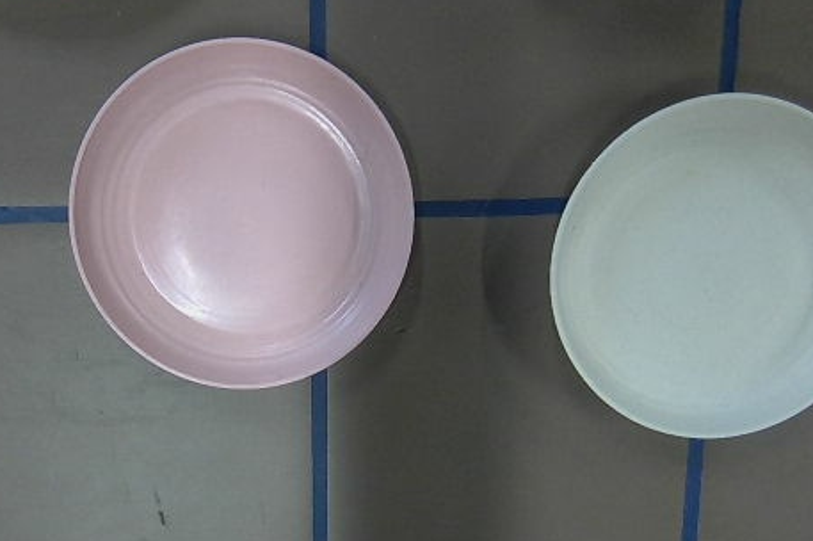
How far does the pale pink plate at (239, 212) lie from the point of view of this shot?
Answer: Looks like 50.5 centimeters.
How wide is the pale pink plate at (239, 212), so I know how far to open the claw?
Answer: Roughly 20.4 centimeters.
